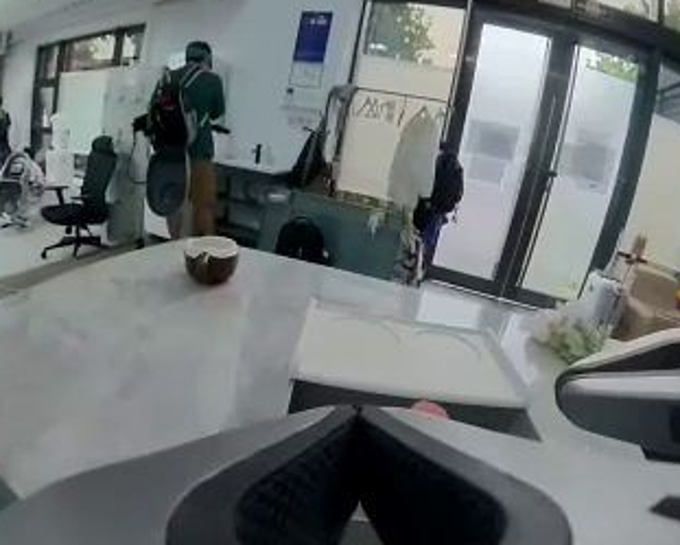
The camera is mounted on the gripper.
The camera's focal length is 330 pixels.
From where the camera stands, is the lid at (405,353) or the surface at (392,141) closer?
lid at (405,353)
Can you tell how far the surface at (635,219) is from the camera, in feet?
7.4
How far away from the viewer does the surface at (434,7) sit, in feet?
7.5
